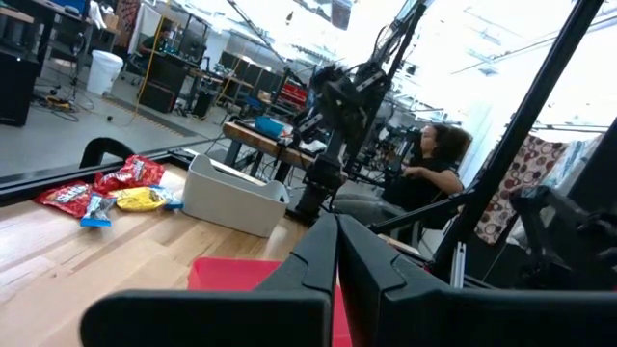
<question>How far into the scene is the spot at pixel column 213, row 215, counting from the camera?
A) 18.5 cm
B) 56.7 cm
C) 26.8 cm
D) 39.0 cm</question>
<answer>B) 56.7 cm</answer>
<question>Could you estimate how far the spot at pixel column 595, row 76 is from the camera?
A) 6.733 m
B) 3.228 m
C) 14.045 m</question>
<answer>B) 3.228 m</answer>
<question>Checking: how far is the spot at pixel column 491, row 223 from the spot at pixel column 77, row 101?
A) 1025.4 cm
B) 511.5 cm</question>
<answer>B) 511.5 cm</answer>
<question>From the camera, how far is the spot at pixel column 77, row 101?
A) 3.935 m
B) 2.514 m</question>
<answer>A) 3.935 m</answer>
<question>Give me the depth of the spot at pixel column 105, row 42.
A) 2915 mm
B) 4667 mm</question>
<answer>B) 4667 mm</answer>
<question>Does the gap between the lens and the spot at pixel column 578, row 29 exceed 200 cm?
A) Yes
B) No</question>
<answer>B) No</answer>
